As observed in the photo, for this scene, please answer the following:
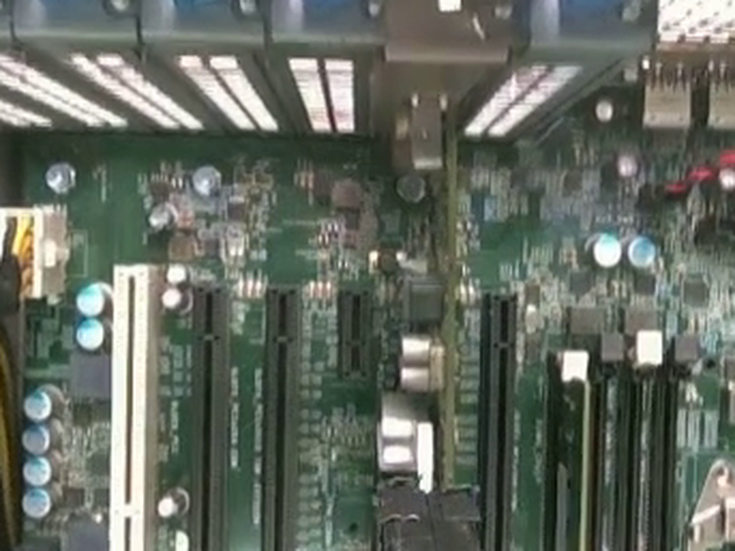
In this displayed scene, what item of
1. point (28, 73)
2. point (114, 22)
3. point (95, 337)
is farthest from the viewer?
point (95, 337)

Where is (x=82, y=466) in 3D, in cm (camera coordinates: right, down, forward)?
(-8.2, 5.5, 24.3)

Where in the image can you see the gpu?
(433, 356)

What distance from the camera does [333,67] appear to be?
15.2 cm

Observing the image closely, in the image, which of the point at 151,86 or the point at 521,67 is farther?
the point at 151,86

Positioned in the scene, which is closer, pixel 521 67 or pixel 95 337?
pixel 521 67

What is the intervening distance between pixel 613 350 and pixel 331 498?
9.0cm

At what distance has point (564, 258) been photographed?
9.61 inches

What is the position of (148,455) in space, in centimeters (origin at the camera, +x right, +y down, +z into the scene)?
(-6.1, 5.0, 23.6)

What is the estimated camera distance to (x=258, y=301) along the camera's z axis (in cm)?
24.4

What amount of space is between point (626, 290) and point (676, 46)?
7.1 centimetres

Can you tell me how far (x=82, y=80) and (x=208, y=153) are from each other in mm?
77

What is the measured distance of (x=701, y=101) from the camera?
0.231 meters

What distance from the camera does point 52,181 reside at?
243mm

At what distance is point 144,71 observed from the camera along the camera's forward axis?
0.159 m

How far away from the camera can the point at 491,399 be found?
241mm

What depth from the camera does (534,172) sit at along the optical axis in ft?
0.800

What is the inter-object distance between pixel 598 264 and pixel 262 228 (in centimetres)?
9.8
